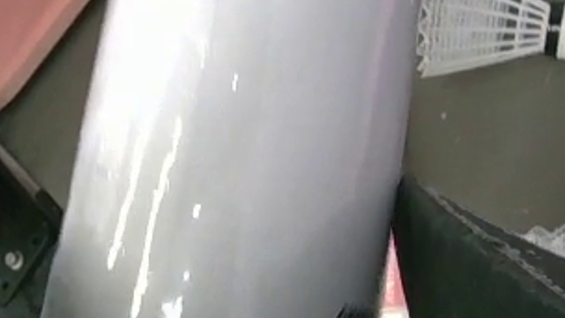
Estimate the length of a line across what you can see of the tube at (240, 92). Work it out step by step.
Real span ≈ 5.8 cm
Edges: (97, 68), (405, 121)
Span in the image = √((405 − 97)² + (121 − 68)²) = 313 px
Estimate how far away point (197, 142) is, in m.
0.122
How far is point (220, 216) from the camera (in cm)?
12.0
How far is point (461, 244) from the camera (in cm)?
11.5
